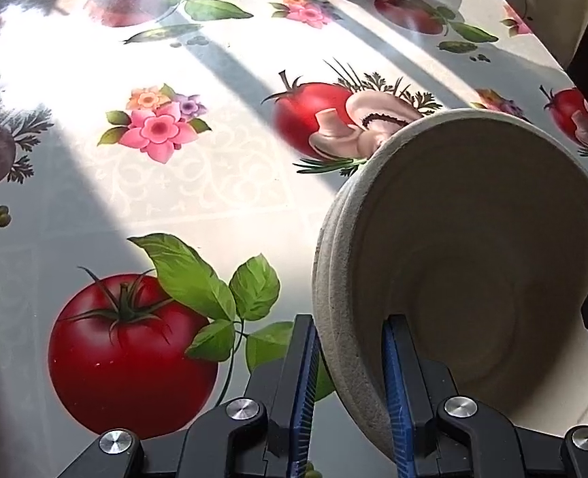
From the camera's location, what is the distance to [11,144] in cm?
18.5

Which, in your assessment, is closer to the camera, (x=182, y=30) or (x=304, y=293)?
(x=304, y=293)

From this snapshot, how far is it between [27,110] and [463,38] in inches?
14.31

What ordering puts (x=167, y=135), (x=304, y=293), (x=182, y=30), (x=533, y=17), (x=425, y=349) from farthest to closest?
(x=533, y=17)
(x=182, y=30)
(x=167, y=135)
(x=304, y=293)
(x=425, y=349)

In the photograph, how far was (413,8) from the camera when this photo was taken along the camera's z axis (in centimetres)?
34.8

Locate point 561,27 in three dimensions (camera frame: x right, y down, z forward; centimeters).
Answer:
(37.7, -30.6, 45.5)

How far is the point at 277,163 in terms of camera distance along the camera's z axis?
0.698 ft

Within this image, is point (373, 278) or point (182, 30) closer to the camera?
point (373, 278)

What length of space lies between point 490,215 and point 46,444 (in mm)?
199

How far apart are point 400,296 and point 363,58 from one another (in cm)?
19.7

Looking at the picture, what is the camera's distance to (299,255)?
188mm

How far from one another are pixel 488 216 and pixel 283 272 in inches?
3.56

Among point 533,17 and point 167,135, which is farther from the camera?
point 533,17

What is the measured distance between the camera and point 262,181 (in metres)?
0.205

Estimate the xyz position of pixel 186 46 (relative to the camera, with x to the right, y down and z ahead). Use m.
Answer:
(-0.074, -0.124, 0.248)

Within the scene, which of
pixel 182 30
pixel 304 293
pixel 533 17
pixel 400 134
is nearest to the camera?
pixel 400 134

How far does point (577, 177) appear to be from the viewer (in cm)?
13.8

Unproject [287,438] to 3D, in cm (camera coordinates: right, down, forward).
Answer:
(-0.2, 3.9, 7.6)

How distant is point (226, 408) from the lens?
0.271 feet

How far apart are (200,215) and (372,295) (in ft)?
0.290

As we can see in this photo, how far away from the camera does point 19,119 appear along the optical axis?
193 mm

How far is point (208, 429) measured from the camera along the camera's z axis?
76 mm

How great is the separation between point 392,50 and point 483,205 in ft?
0.629
